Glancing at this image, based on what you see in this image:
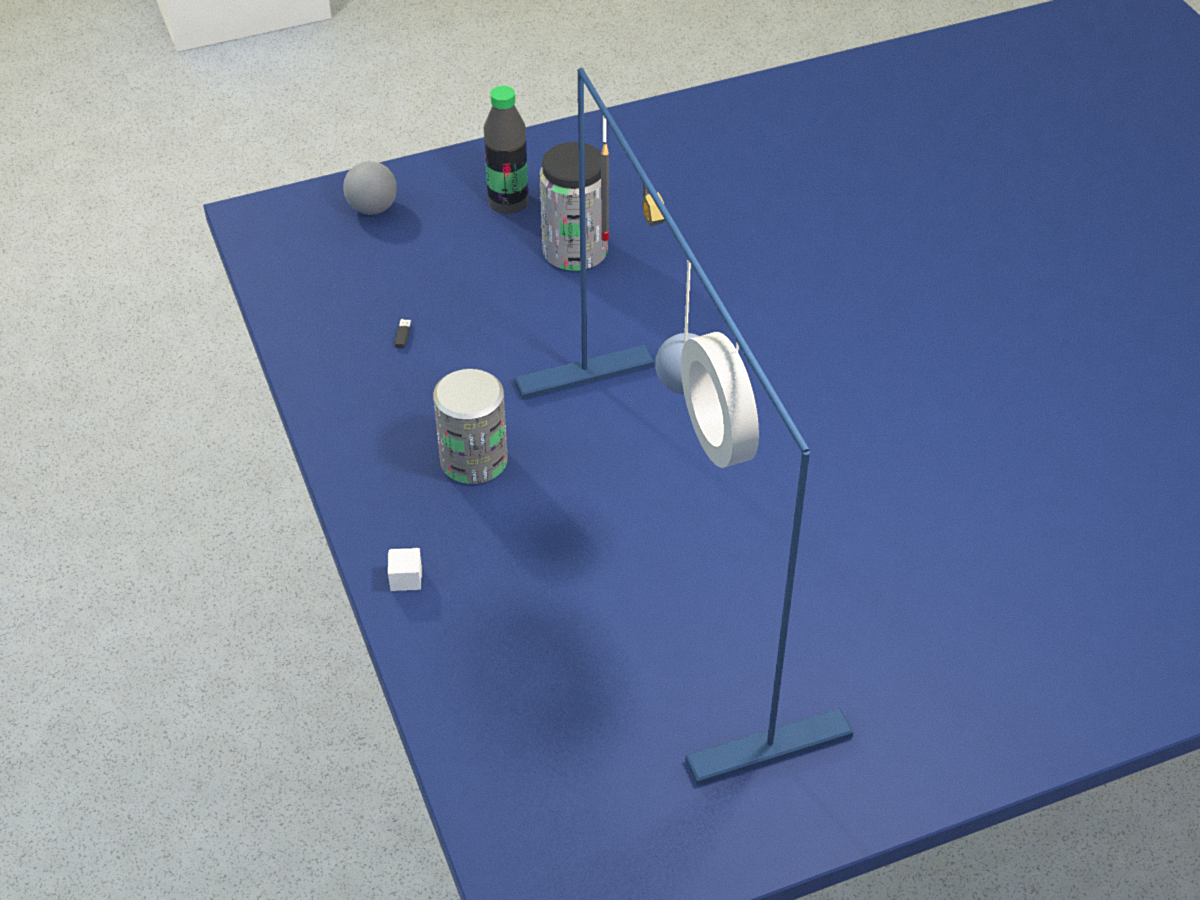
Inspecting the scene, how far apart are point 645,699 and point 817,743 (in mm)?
172

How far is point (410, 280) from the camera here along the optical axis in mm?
2110

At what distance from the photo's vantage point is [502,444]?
1.864m

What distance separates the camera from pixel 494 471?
1877mm

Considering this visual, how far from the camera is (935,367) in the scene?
200.4 cm

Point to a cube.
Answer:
(404, 569)

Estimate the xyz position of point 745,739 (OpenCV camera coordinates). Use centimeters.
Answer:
(13.8, 27.5, 164.7)

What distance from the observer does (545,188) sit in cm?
204.1

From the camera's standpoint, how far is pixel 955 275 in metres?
2.112

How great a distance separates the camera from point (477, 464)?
1.857 m

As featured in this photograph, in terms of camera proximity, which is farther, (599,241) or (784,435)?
(599,241)

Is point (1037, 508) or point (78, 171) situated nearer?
point (1037, 508)

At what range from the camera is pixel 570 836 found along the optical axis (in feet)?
5.218

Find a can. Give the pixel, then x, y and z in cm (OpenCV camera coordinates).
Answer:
(471, 426), at (-13.4, -2.5, 181.3)

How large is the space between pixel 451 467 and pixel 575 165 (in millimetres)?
409

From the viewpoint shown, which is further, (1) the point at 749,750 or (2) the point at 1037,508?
(2) the point at 1037,508

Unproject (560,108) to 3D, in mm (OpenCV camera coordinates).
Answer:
(-85, -735, 3734)

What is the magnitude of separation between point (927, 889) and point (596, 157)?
1.162m

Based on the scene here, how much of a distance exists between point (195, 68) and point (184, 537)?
1366mm
